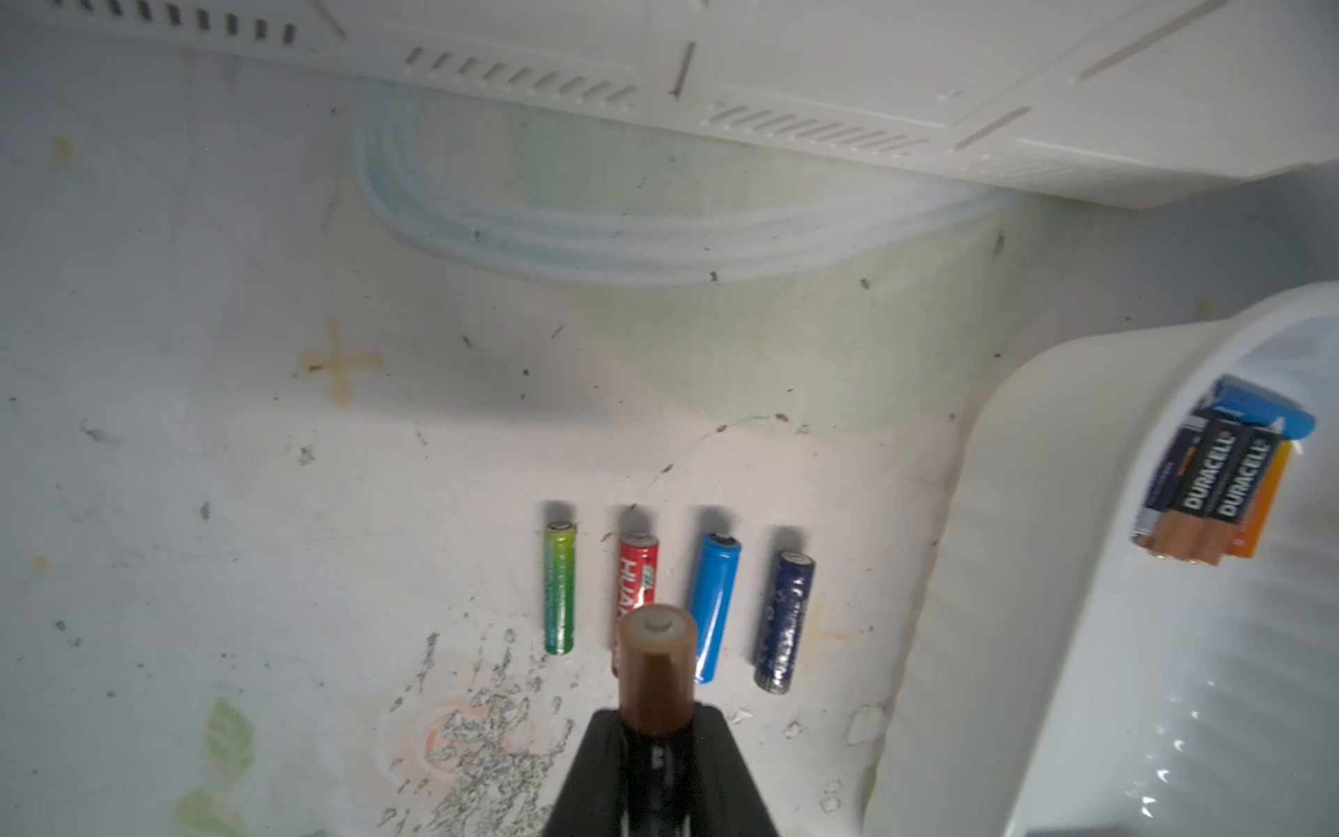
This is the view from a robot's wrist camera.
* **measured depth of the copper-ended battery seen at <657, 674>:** 8.0 cm
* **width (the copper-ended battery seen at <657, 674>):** 1.4 cm
